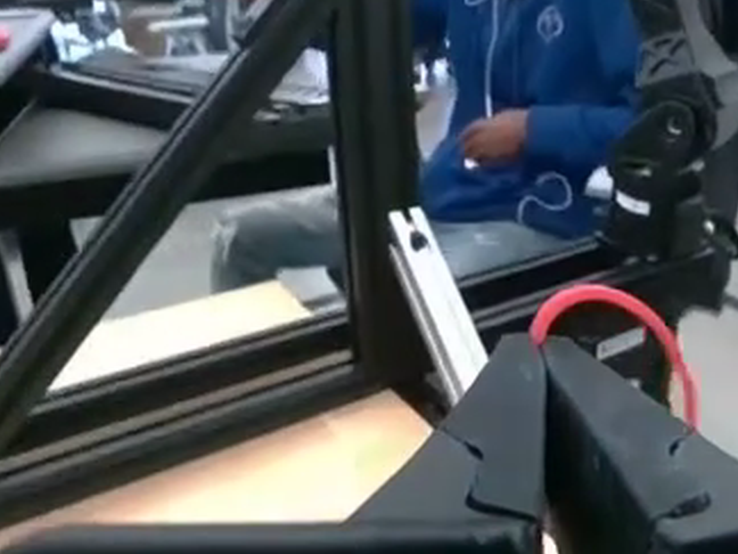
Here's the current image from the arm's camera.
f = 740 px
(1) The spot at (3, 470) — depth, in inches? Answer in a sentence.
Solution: The z-distance from the camera to the spot at (3, 470) is 14.0 in.
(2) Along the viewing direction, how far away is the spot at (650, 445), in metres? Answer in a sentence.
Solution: From the lens, the spot at (650, 445) is about 0.069 m away.
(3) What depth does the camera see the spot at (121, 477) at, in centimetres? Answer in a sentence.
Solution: The estimated depth of the spot at (121, 477) from the camera is 36.7 cm.
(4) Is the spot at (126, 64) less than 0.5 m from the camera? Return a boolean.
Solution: False
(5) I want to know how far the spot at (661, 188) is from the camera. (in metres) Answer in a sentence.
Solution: Looking through the camera, the spot at (661, 188) is about 0.499 m away.
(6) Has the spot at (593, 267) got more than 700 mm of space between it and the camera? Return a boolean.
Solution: False
